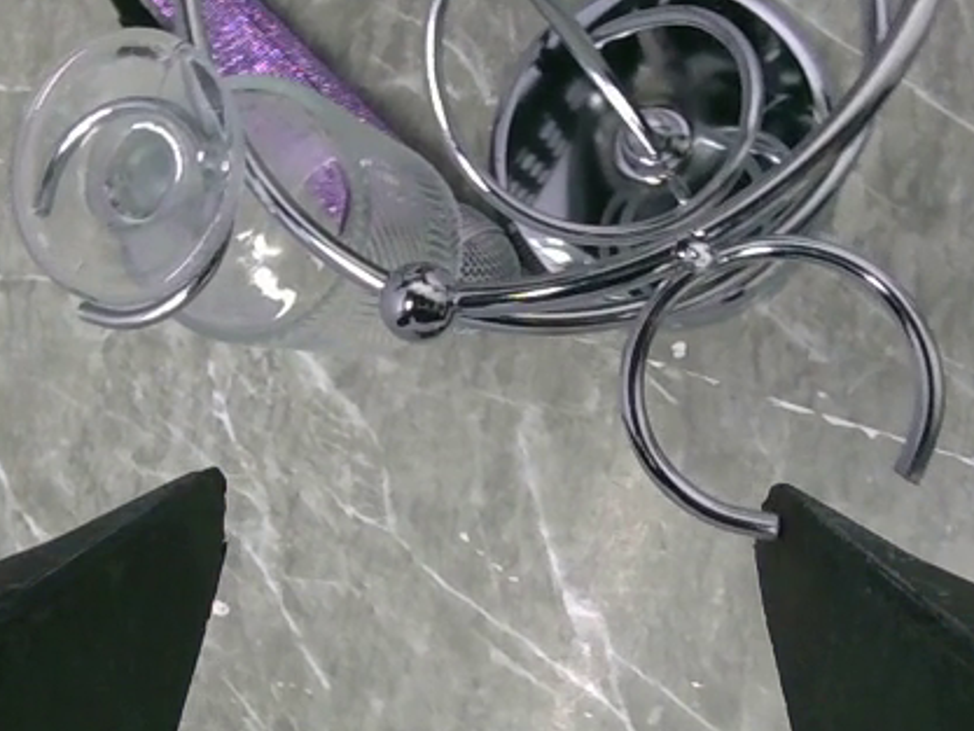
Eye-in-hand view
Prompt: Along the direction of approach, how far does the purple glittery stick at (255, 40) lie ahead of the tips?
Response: 0.299 meters

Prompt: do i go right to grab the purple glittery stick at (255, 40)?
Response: no

